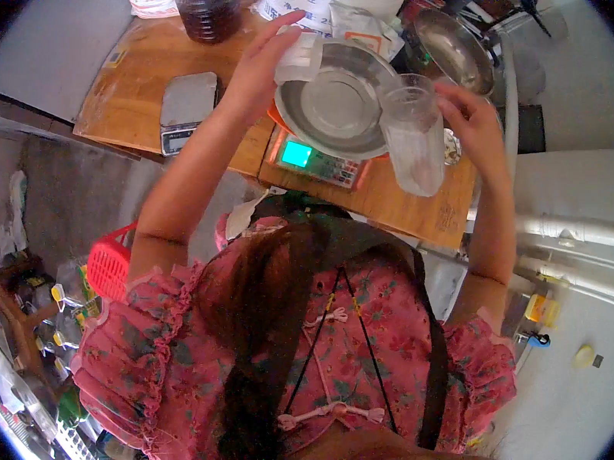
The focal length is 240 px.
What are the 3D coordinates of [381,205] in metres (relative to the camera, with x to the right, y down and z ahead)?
(0.207, -0.070, 0.642)

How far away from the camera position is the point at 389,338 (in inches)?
8.03

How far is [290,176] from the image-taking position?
579 mm

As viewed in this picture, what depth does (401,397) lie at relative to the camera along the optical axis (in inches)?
5.88

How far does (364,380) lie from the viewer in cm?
16.3

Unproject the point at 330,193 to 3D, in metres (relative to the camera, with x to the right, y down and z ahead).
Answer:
(0.061, -0.093, 0.603)

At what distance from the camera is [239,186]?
132.6 cm

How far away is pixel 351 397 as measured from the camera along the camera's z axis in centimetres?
14.9

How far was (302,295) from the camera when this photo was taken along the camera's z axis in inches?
7.97

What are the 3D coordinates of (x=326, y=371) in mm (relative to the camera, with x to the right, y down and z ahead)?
(15, 112, 164)

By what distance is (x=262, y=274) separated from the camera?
0.635ft

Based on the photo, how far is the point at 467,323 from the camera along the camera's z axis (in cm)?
20.0
